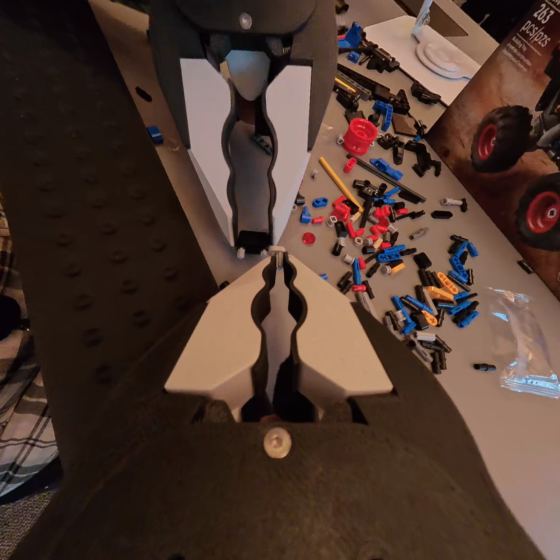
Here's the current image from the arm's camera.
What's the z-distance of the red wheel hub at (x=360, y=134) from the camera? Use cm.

25.0 cm

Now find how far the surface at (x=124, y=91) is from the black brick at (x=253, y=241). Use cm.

18.0 cm

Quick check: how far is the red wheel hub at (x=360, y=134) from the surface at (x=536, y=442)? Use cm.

30.5 cm

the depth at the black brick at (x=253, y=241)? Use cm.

16.7 cm

